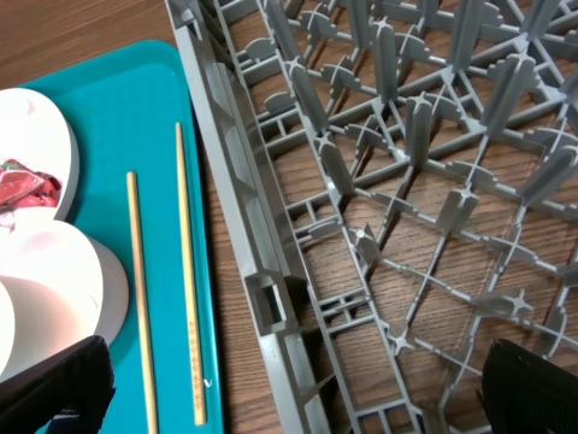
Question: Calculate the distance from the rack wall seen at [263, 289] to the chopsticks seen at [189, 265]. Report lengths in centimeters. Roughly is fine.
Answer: approximately 13 cm

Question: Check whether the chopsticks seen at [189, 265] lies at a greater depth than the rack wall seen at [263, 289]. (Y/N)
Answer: Y

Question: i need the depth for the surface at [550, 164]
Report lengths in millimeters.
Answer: approximately 191 mm

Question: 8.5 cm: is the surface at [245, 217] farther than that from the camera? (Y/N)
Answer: Y

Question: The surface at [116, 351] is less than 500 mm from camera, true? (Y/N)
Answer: Y

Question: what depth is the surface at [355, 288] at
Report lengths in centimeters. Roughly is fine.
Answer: approximately 26 cm

